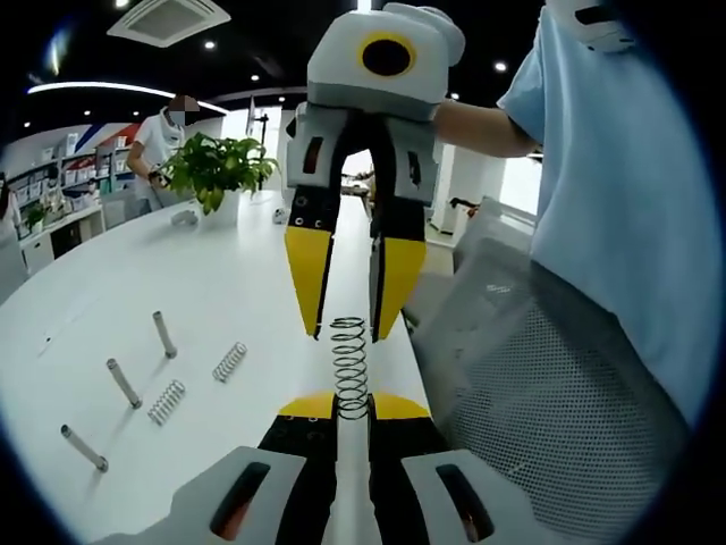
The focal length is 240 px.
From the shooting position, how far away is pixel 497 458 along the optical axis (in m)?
0.139

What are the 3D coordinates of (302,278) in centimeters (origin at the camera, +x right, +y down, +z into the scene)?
(-2.3, -0.2, 10.0)

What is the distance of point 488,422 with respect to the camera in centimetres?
17.3

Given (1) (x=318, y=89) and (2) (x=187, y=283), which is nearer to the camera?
(1) (x=318, y=89)

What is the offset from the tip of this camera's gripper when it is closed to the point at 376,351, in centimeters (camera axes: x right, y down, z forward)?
(1.9, 2.5, 16.8)

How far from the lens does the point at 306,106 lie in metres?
0.110

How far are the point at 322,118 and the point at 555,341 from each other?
24.3 cm

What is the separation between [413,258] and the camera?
0.106m

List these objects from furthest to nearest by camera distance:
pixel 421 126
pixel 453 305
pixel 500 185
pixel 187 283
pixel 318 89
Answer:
pixel 500 185 → pixel 187 283 → pixel 453 305 → pixel 421 126 → pixel 318 89

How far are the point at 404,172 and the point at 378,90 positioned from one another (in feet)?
0.164

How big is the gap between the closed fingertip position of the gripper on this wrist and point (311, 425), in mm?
47

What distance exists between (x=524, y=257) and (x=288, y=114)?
6.099 meters

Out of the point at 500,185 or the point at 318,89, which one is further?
the point at 500,185

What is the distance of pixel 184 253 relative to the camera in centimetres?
47.9

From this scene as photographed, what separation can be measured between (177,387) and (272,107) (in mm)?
6261

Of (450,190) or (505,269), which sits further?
(450,190)

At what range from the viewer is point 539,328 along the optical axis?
172 millimetres

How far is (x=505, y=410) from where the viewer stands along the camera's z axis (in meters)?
0.165

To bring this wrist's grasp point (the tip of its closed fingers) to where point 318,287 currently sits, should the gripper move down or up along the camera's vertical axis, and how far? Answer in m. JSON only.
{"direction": "up", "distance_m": 0.056}

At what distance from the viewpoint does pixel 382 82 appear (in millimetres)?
92

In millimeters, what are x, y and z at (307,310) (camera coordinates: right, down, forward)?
(-21, 12, 101)

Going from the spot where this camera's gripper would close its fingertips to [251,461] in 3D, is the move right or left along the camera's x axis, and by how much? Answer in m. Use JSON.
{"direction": "left", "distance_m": 0.033}

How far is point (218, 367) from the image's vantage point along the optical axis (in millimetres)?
206

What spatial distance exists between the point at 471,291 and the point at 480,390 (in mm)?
115

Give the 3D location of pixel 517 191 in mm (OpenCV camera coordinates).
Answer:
(3184, -1817, 3730)

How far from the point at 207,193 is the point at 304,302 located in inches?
27.44

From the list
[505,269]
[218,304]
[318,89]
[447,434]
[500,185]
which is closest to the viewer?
[318,89]
